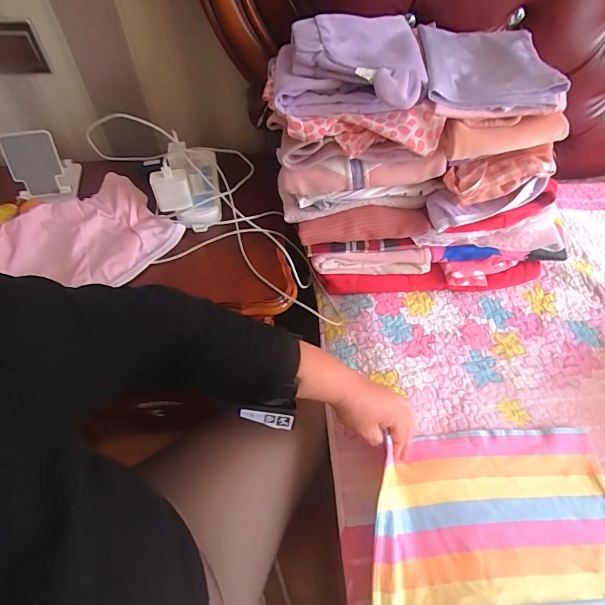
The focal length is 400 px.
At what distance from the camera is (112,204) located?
633mm

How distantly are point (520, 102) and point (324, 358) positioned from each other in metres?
0.38

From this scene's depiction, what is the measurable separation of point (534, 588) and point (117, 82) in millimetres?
1038

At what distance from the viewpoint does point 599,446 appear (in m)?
0.53

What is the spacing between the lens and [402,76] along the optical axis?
0.47 meters

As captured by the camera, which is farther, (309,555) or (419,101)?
(309,555)

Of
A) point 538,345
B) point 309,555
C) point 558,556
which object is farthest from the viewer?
point 309,555

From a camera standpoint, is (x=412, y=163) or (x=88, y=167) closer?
(x=412, y=163)

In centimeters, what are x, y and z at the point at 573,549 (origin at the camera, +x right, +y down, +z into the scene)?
(31.3, 28.6, 45.4)

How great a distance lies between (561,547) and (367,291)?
416mm

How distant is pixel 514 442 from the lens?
0.52m

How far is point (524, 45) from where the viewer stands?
20.82 inches

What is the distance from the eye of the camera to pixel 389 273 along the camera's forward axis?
661 millimetres

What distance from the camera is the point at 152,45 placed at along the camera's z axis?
2.904ft

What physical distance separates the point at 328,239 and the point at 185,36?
1.714ft

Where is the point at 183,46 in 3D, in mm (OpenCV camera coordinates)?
(-243, -523, 825)

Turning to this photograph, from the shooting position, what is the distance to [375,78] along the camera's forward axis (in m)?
0.47

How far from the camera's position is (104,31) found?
0.69 metres

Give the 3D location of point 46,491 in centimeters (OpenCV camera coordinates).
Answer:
(-12.9, 9.6, 20.3)

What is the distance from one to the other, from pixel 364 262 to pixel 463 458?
0.32 meters

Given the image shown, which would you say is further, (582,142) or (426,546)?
(582,142)

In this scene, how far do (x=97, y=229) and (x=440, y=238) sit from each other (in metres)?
0.53

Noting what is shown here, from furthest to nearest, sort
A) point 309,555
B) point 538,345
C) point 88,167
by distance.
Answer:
point 309,555 → point 88,167 → point 538,345
